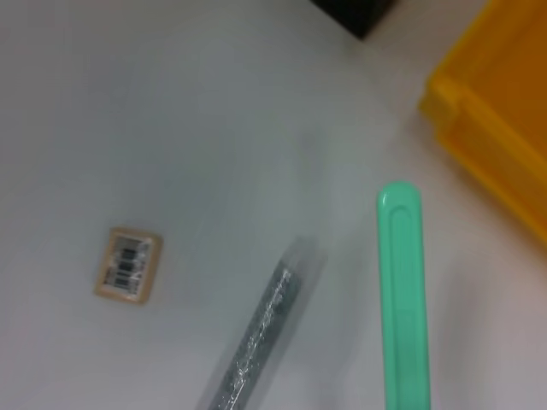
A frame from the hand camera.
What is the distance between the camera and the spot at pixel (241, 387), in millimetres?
238 millimetres or so.
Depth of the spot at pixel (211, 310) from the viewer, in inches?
The camera is 9.8 inches from the spot at pixel (211, 310).
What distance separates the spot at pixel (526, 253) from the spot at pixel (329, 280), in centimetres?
9.8 centimetres or so.
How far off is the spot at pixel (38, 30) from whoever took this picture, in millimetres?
I'd say 271 millimetres.
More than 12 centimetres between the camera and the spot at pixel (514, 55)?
Yes
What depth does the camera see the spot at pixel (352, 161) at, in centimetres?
About 26.3 centimetres from the camera.
